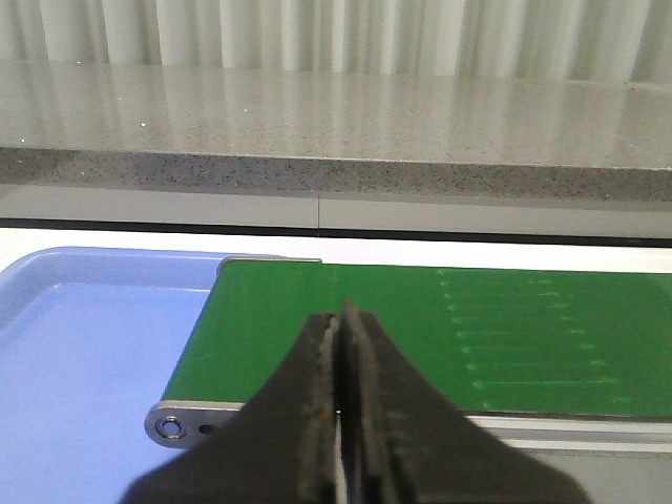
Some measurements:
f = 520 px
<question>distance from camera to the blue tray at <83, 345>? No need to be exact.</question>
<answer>399 mm.</answer>
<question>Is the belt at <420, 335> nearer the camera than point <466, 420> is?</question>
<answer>No.</answer>
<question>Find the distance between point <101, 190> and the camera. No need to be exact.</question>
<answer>568 mm.</answer>
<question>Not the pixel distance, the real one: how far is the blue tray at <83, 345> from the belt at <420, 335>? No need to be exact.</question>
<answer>259 mm.</answer>
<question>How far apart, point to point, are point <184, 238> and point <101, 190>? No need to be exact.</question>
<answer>103 mm.</answer>
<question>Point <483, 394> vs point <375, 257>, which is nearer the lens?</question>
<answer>Point <483, 394>.</answer>
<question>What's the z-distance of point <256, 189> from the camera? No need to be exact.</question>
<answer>564 mm.</answer>
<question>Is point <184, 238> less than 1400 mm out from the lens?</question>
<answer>Yes.</answer>
